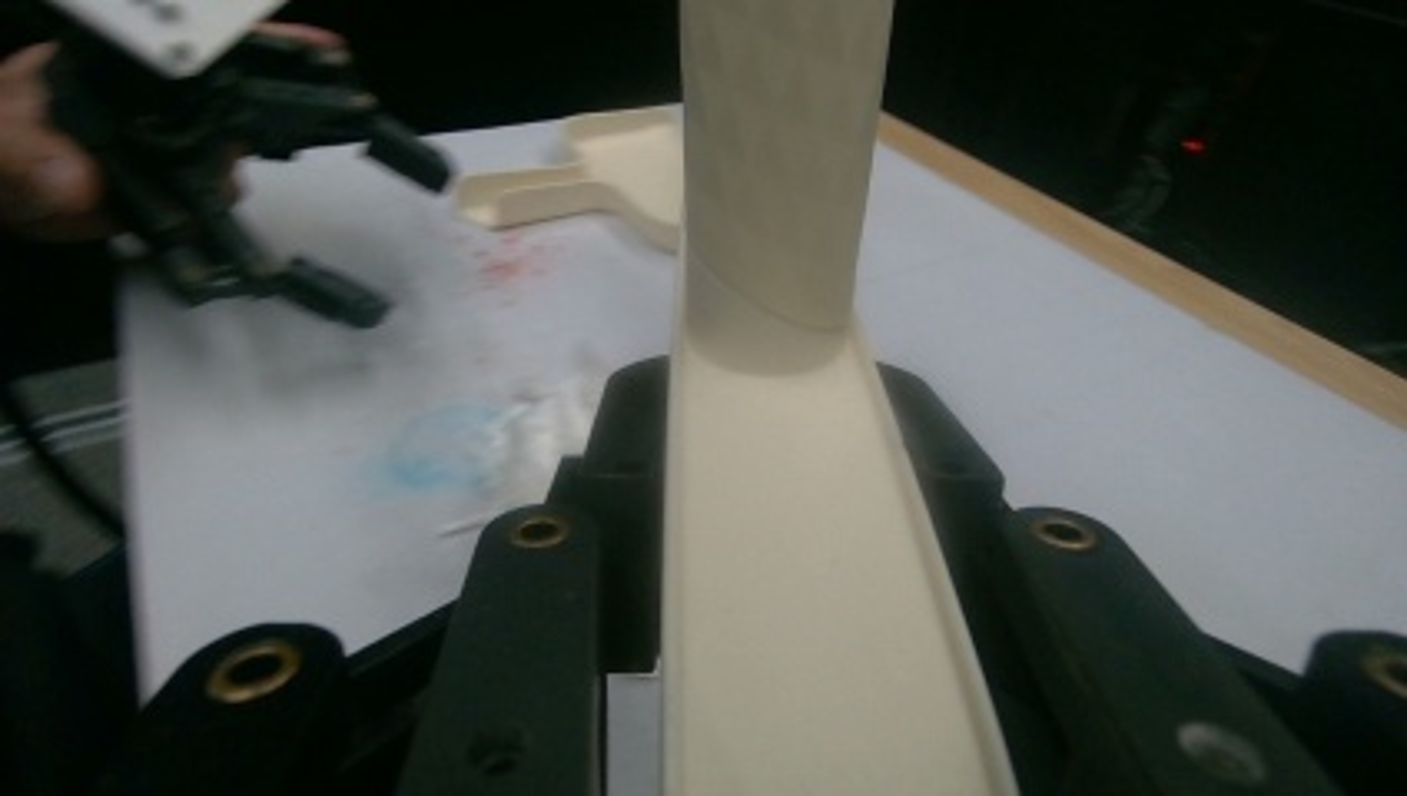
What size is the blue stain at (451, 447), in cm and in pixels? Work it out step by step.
Physical size ≈ 4.1 cm
Edge pixels: (393, 447), (502, 447)
Size in pixels = 502 - 393 = 109 px
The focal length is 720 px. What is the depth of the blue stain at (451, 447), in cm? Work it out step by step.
Distance from the camera = focal length · physical size / size in pixels = 720 · 4.1 / 109 = 27.1 cm
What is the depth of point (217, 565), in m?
0.228
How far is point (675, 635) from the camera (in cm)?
6.9
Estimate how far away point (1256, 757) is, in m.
0.047
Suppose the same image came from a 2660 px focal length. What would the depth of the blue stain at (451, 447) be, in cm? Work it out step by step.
Distance from the camera = focal length · physical size / size in pixels = 2660 · 4.1 / 109 = 100.1 cm
